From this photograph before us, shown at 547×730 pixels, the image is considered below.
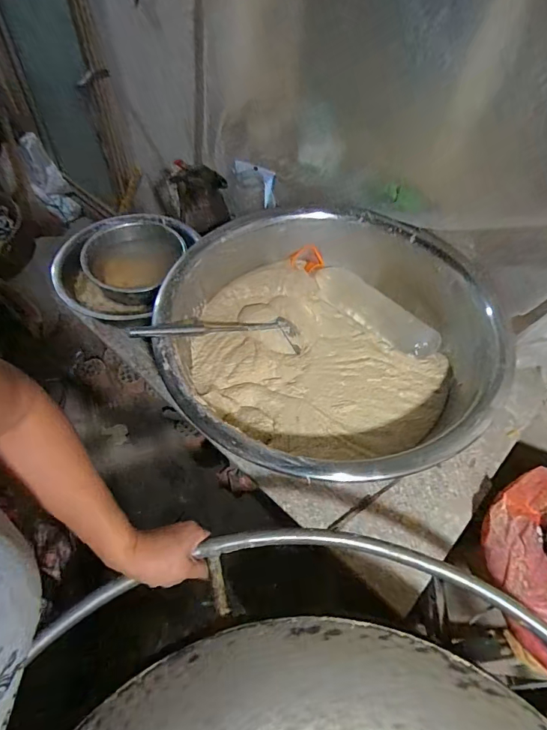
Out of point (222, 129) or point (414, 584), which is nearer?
point (414, 584)

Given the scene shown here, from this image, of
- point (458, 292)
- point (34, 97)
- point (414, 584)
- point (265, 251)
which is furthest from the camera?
point (34, 97)

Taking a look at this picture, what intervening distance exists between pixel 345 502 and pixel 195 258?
1.717 feet

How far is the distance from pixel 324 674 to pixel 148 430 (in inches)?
45.52

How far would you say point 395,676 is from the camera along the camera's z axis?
0.41m

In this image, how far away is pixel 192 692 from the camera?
15.66 inches

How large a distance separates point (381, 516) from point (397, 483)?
6.8cm

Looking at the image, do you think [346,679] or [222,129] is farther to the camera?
[222,129]

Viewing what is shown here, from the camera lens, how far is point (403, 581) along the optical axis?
2.130ft

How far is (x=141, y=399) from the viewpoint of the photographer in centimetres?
148.4

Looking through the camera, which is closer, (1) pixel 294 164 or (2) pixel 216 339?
(2) pixel 216 339

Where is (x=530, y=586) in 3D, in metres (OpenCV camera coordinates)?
(0.366, 0.316, 0.606)

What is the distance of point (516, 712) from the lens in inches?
15.75

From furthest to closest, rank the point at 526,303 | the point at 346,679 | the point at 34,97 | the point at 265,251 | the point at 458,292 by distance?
1. the point at 34,97
2. the point at 265,251
3. the point at 458,292
4. the point at 526,303
5. the point at 346,679

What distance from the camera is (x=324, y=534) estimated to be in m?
0.51

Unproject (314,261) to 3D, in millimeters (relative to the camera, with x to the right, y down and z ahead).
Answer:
(90, -231, 956)

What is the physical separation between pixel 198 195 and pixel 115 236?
0.21 meters

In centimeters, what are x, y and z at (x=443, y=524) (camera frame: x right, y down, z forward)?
(28.2, 26.6, 70.7)

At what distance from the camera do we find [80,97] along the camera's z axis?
4.860ft

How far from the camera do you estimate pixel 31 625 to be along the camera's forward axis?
291 mm

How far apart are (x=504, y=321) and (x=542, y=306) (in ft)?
0.21

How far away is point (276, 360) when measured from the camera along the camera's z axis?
816mm

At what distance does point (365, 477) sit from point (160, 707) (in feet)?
1.13
